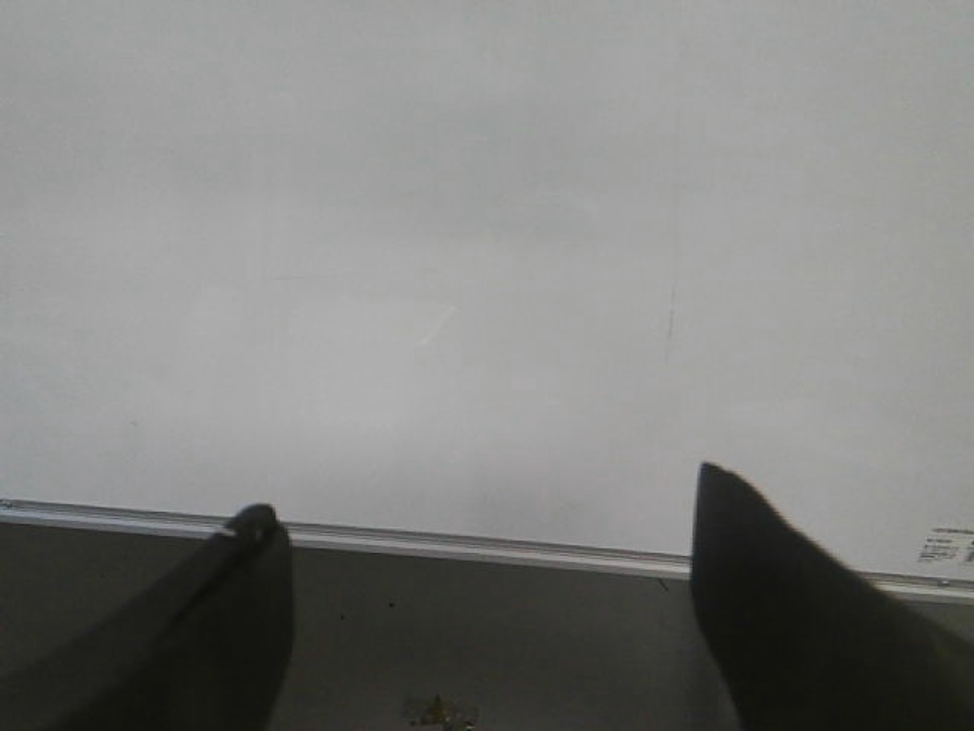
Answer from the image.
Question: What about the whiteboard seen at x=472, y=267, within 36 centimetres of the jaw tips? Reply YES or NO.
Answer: YES.

